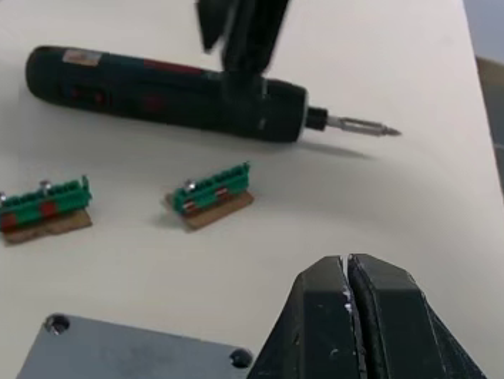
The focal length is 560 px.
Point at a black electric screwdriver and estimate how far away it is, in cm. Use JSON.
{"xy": [87, 80], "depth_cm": 33.1}
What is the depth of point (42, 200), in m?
0.270
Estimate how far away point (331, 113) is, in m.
0.413
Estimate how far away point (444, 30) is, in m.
0.586
